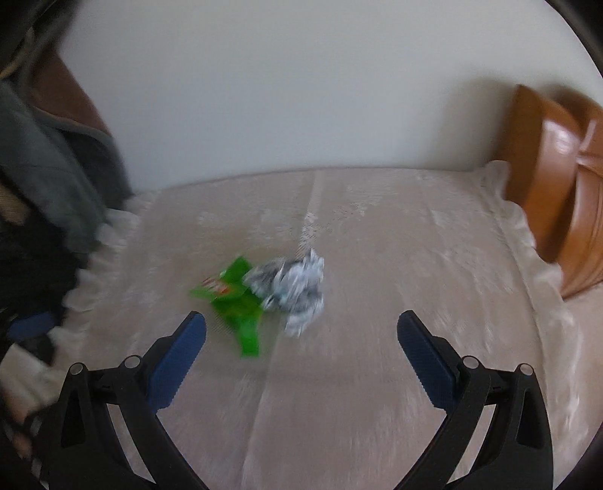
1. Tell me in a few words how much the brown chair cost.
Can't tell from the photo
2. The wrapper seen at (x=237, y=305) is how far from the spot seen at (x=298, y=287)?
0.057 m
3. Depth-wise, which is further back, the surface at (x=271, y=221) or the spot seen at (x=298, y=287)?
the surface at (x=271, y=221)
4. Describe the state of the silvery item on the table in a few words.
Crumpled up
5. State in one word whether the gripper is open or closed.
Open
